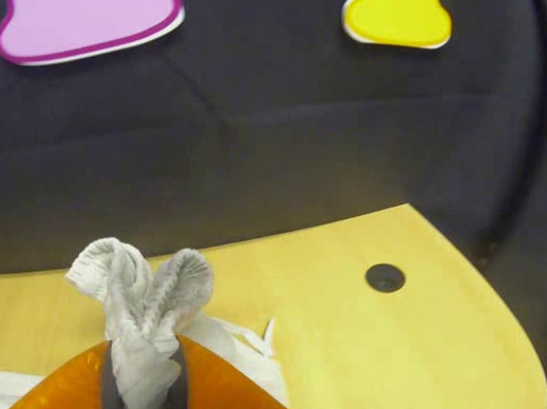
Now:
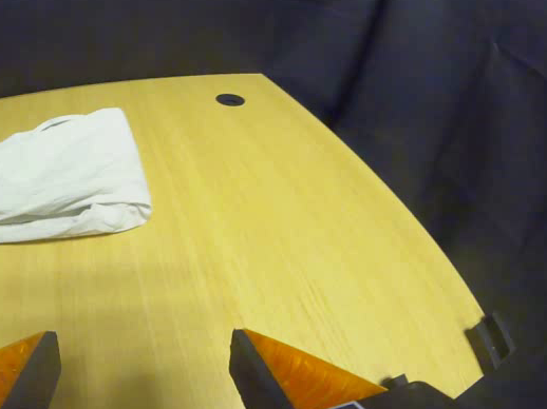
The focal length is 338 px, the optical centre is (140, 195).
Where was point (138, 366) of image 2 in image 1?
out of view
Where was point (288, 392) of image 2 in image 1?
on the gripper
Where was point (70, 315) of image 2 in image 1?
out of view
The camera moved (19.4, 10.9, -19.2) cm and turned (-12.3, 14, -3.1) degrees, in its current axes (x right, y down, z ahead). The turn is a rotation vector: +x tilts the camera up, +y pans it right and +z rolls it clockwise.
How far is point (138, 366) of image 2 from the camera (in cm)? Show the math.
Match in image 1: out of view, so can't triangulate
Depth by eye ≈ 25.1 cm
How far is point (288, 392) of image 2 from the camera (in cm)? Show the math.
Match in image 1: it moves with the camera, so can't triangulate
Depth by eye ≈ 8.6 cm
